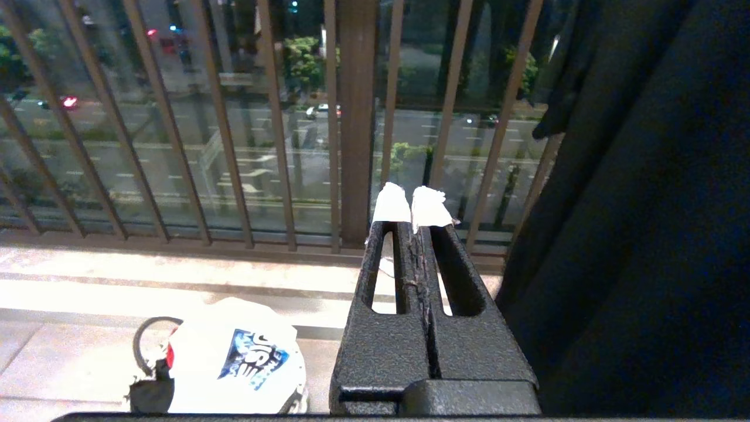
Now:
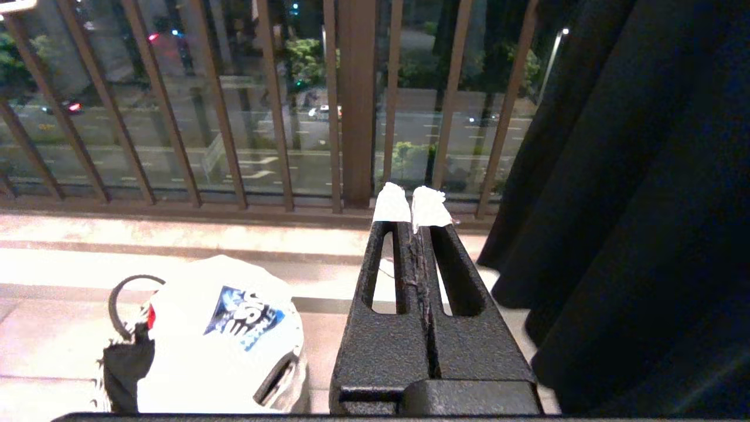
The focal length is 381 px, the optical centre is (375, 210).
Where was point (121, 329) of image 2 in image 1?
[143, 365]
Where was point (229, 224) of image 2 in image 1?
[237, 260]
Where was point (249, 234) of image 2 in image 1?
[255, 270]
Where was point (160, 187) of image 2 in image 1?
[172, 223]
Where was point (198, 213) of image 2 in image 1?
[209, 250]
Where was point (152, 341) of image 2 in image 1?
[172, 379]
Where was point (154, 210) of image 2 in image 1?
[168, 247]
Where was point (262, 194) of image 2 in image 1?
[266, 231]
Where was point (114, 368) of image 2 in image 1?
[140, 404]
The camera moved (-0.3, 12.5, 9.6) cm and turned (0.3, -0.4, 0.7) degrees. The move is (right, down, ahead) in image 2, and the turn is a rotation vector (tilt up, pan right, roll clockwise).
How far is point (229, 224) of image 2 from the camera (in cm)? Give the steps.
Same point in image 1: (237, 260)
Lens distortion: small
Corrected for the turn = (237, 260) rotated by (-0.3, 0.4, -0.7) degrees = (241, 264)
Shift in y = 264 − 224 = 40 px
Pixels from centre = 264 − 210 = 54 px
Depth = (focal length × move down − pixels from centre × move ahead) / shift = (381 × 12.5 − 54 × 9.6) / 40 = (4762.5 − 518.4) / 40 = 4244.1 / 40 = 106.1 cm
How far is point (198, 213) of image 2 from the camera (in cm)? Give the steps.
Same point in image 1: (209, 250)
Lens distortion: small
Corrected for the turn = (209, 250) rotated by (-0.3, 0.4, -0.7) degrees = (213, 254)
Shift in y = 254 − 213 = 41 px
Pixels from centre = 254 − 210 = 44 px
Depth = (focal length × move down − pixels from centre × move ahead) / shift = (381 × 12.5 − 44 × 9.6) / 41 = (4762.5 − 422.4) / 41 = 4340.1 / 41 = 105.9 cm
